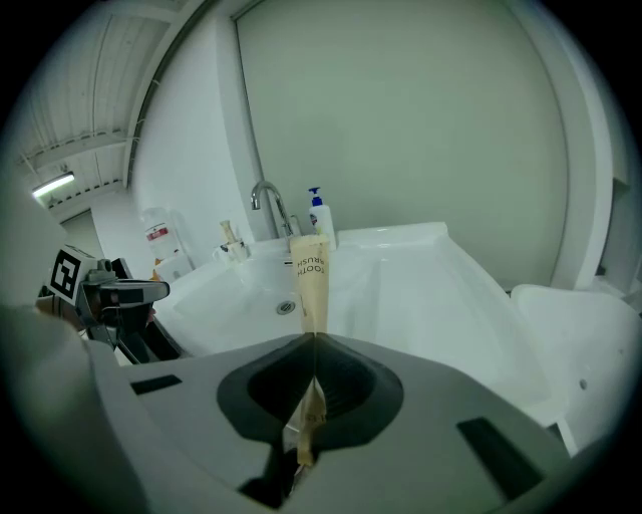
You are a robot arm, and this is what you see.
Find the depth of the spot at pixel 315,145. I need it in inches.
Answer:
21.8 in
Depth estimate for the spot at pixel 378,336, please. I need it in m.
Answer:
0.187 m
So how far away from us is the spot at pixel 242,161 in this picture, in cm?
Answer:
60.9 cm
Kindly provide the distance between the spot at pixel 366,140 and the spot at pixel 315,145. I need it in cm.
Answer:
21.2 cm
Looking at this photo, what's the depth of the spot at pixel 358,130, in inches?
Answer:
18.6 in
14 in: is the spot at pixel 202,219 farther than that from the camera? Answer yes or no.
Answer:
Yes
